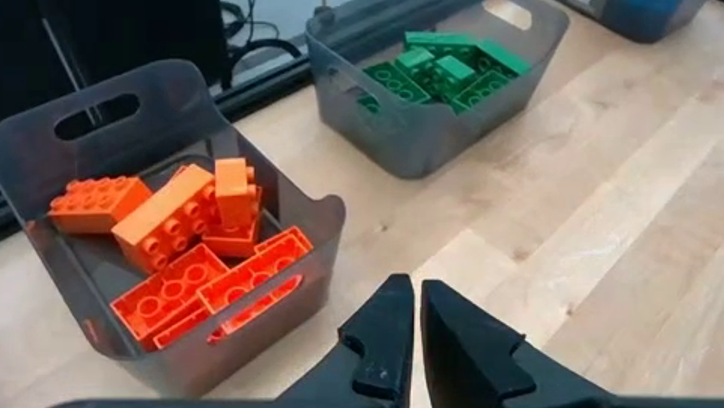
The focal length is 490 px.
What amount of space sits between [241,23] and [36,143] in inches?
75.67

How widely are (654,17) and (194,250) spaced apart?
53.1 centimetres

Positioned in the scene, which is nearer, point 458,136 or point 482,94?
point 458,136

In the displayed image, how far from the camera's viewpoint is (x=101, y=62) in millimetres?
1384

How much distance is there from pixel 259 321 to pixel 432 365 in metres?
0.192

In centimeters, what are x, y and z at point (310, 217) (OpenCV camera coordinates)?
(-3.2, 0.9, 30.2)

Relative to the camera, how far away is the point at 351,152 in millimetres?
409

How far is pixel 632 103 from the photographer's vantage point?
47.4 cm

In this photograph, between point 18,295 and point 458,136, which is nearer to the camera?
point 18,295

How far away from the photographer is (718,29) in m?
0.579

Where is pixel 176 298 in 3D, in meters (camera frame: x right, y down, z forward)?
(-0.108, 0.056, 0.284)

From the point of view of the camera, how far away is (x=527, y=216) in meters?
0.372

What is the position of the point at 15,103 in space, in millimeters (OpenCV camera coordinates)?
(-914, -265, 1297)

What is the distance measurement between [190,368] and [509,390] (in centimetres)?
22.4

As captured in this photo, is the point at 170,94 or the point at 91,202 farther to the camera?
the point at 170,94

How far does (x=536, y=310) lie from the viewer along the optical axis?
317mm

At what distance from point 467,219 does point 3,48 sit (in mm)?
1332

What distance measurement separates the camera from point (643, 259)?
0.348m

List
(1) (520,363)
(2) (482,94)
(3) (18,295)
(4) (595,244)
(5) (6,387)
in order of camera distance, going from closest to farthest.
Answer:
1. (1) (520,363)
2. (5) (6,387)
3. (3) (18,295)
4. (4) (595,244)
5. (2) (482,94)

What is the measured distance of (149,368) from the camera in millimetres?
226

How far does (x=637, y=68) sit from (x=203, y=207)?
1.530ft

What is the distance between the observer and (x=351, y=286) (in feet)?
1.072

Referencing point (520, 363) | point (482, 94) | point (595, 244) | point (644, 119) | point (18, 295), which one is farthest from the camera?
point (644, 119)
